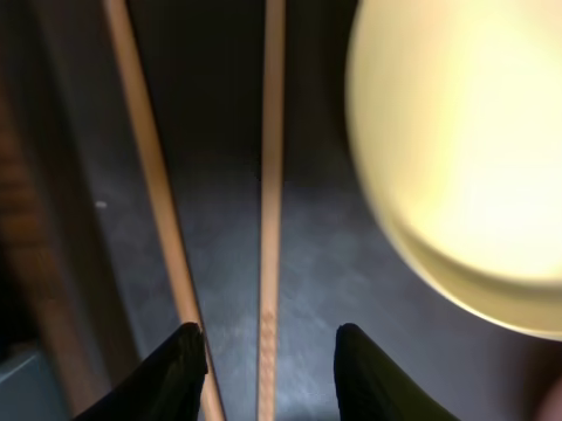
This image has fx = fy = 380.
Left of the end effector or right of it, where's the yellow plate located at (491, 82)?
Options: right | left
right
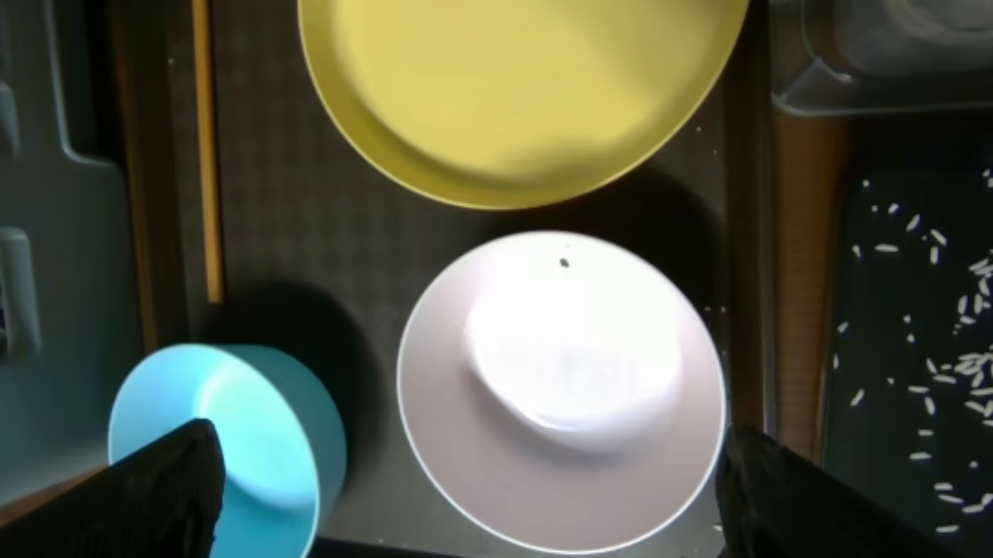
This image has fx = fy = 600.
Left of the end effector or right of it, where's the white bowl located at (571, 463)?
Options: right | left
right
